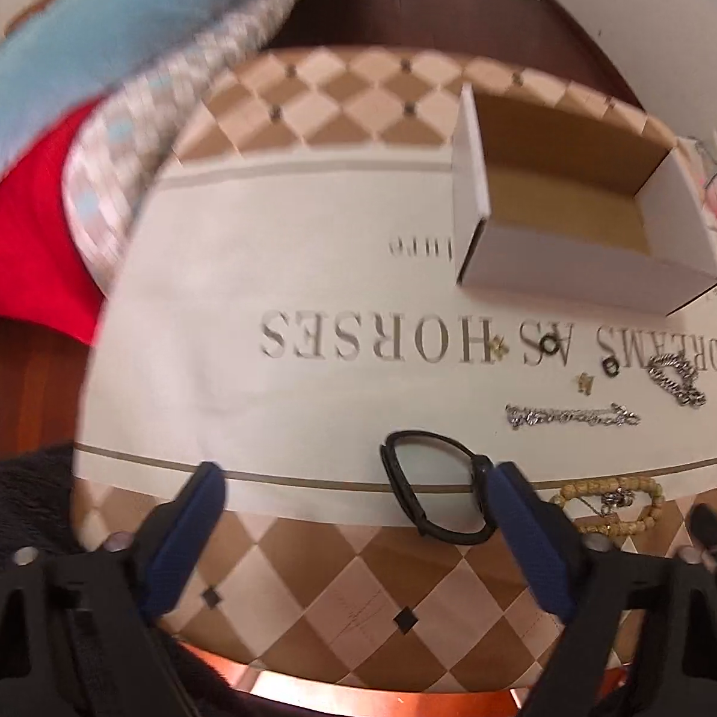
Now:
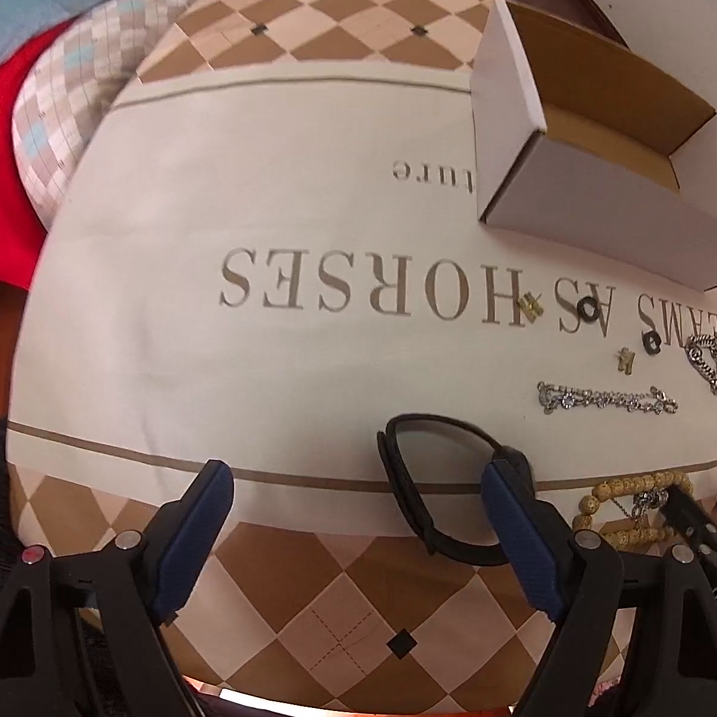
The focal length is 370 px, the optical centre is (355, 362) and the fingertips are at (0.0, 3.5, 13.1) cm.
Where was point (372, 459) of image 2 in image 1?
[376, 466]
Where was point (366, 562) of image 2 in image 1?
[374, 547]
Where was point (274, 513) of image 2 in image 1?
[302, 509]
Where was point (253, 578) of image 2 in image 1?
[286, 563]
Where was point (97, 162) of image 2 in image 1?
[149, 236]
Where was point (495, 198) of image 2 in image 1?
[464, 266]
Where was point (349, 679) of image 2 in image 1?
[363, 652]
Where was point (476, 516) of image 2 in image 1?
[460, 511]
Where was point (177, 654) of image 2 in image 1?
[215, 636]
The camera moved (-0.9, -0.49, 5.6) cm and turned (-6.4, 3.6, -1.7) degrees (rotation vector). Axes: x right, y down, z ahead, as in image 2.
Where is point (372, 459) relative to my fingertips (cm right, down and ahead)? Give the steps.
Same point in image 1: (376, 466)
Lens distortion: small
Without the rotation = (376, 466) rotated by (6.4, -3.6, 1.7) degrees = (350, 423)
Disparity in y = 423 - 459 = -36 px
Pixels from centre = 423 - 362 = 61 px
Depth = (focal length * move down - pixels from centre * move ahead) / disparity = (370 * (-0.49) - 61 * 5.6) / (-36) = (-181.3 - 341.6) / (-36) = -522.9 / (-36) = 14.5 cm
Right of the camera = (x - centre x) * depth / focal length = (372 - 355) * 14.5 / 370 = 0.7 cm
Down from the camera = (y - centre y) * depth / focal length = (459 - 362) * 14.5 / 370 = 3.8 cm
Offset = (right, down, depth) - fingertips = (0.7, 3.8, 14.5) - (0.0, 3.5, 13.1) = (0.7, 0.3, 1.4) cm
Between the fingers? maybe
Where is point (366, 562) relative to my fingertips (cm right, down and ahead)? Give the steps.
Same point in image 1: (374, 547)
Lens distortion: large, but it has little effect on this depth
Without the rotation = (374, 547) rotated by (6.4, -3.6, 1.7) degrees = (346, 498)
Disparity in y = 498 - 562 = -64 px
Pixels from centre = 498 - 362 = 136 px
Depth = (focal length * move down - pixels from centre * move ahead) / disparity = (370 * (-0.49) - 136 * 5.6) / (-64) = (-181.3 - 761.6) / (-64) = -942.9 / (-64) = 14.7 cm
Right of the camera: about 0.5 cm
Down from the camera: about 8.8 cm
Offset = (right, down, depth) - fingertips = (0.5, 8.8, 14.7) - (0.0, 3.5, 13.1) = (0.5, 5.3, 1.6) cm
Between the fingers? no
